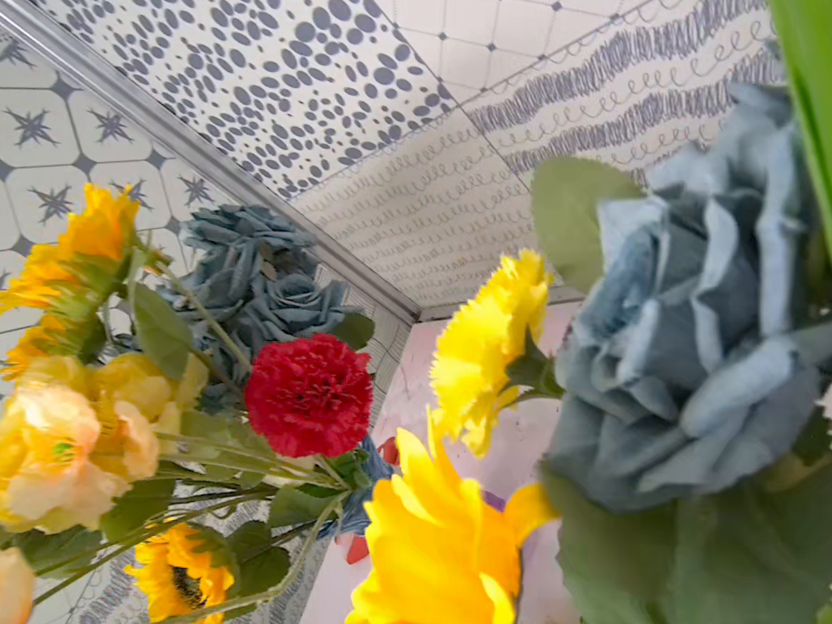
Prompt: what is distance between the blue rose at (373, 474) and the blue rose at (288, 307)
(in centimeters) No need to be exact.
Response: Close to 14 cm.

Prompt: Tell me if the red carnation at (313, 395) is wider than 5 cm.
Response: yes

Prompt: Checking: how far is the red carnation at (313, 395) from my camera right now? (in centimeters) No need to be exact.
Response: Roughly 30 cm from the viewpoint.

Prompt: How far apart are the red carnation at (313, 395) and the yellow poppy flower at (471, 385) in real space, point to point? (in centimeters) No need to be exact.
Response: Looks like 15 cm.

